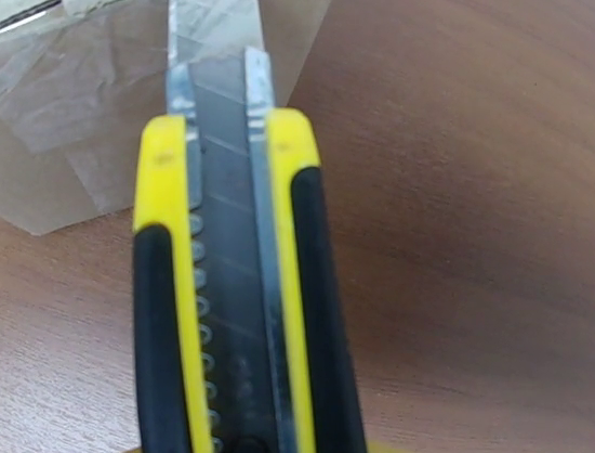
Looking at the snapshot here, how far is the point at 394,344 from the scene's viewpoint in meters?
0.24

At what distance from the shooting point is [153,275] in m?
0.06

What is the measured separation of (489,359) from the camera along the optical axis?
248 millimetres

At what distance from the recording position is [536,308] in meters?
0.26

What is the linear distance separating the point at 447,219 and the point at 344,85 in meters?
0.10

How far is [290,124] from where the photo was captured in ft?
0.22

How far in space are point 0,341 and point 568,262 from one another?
357 millimetres

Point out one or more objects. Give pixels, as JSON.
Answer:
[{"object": "box", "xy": [24, 43]}, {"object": "yellow-and-black utility knife", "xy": [235, 293]}]

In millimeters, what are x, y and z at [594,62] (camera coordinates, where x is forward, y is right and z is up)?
(313, 264, 143)

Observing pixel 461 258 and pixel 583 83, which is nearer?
pixel 461 258

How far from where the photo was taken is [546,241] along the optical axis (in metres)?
0.27

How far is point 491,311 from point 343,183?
0.389 feet

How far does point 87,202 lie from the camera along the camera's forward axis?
19.4 centimetres

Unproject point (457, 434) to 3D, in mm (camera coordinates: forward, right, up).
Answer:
(238, 96, -123)

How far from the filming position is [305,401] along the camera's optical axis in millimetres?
55

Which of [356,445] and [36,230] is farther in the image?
[36,230]

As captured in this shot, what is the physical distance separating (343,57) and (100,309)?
201 mm
